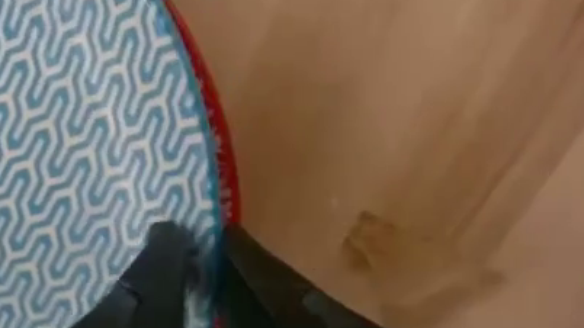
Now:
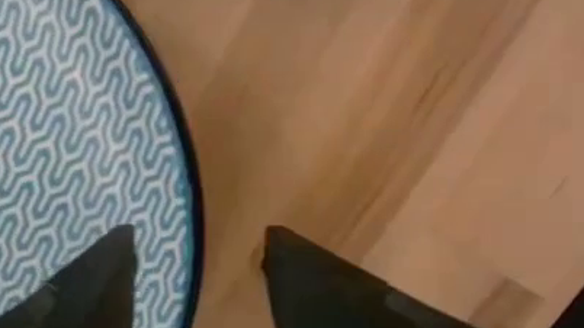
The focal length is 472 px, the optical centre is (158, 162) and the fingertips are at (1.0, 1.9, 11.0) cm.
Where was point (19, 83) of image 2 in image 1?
[16, 47]
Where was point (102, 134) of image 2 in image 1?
[112, 113]
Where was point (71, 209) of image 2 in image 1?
[74, 205]
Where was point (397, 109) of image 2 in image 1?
[541, 27]
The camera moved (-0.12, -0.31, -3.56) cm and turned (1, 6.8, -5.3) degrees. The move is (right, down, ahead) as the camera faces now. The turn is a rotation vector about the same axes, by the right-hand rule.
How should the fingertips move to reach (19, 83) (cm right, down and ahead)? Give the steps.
Match in image 1: (16, 47)
Lens distortion: small
With the camera's turn undone = (16, 47) rotated by (-1, -6.8, 5.3) degrees = (-35, 35)
Disparity in x = -35 − 19 = -54 px
Pixels from centre = -35 − 158 = -193 px
Depth = (focal length × move right − pixels from centre × move ahead) ÷ disparity = (472 × (-0.12) − (-193) × (-3.56)) ÷ (-54) = (-56.64 − 687.08) ÷ (-54) = -743.72 ÷ (-54) = 13.8 cm
Right of the camera = (x − centre x) × depth ÷ focal length = (19 − 158) × 13.8 ÷ 472 = -4.1 cm
Down from the camera = (y − centre y) × depth ÷ focal length = (83 − 162) × 13.8 ÷ 472 = -2.3 cm
Offset = (right, down, depth) − fingertips = (-4.1, -2.3, 13.8) − (1.0, 1.9, 11.0) = (-5.1, -4.2, 2.8) cm
Between the fingers? no
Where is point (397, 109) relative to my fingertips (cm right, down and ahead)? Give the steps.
Match in image 1: (541, 27)
Lens distortion: small
With the camera's turn undone = (541, 27) rotated by (-1, -6.8, 5.3) degrees = (464, 77)
Disparity in x = 464 − 397 = 67 px
Pixels from centre = 464 − 158 = 306 px
Depth = (focal length × move right − pixels from centre × move ahead) ÷ disparity = (472 × (-0.12) − 306 × (-3.56)) ÷ 67 = (-56.64 − (-1089.36)) ÷ 67 = 1032.72 ÷ 67 = 15.4 cm
Right of the camera = (x − centre x) × depth ÷ focal length = (397 − 158) × 15.4 ÷ 472 = 7.8 cm
Down from the camera = (y − centre y) × depth ÷ focal length = (109 − 162) × 15.4 ÷ 472 = -1.7 cm
Offset = (right, down, depth) − fingertips = (7.8, -1.7, 15.4) − (1.0, 1.9, 11.0) = (6.8, -3.6, 4.4) cm
Between the fingers? no
